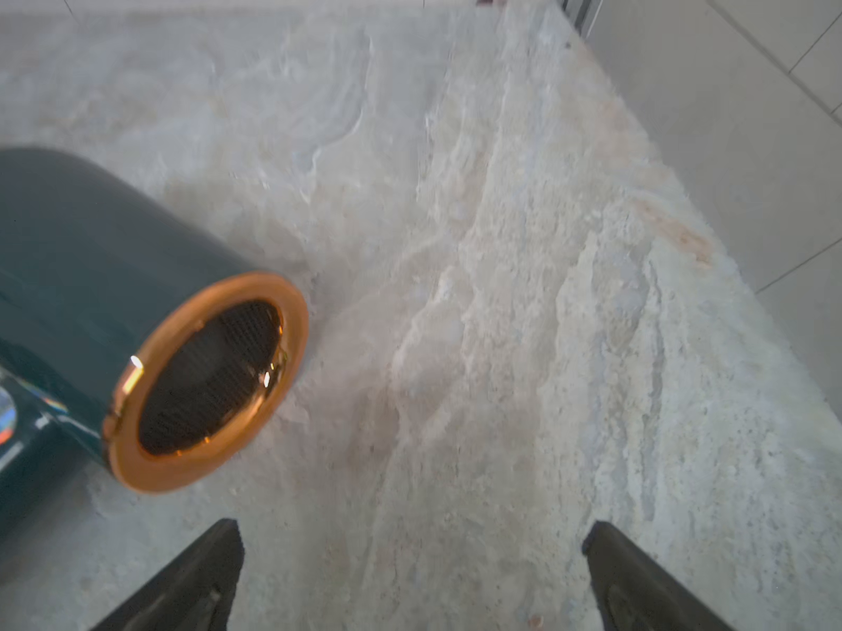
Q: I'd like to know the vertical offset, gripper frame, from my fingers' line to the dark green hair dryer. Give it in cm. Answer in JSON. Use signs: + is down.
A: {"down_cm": -4.7}
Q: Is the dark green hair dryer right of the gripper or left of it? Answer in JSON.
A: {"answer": "left"}
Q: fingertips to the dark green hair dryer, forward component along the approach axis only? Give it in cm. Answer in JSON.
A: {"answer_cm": 1.6}
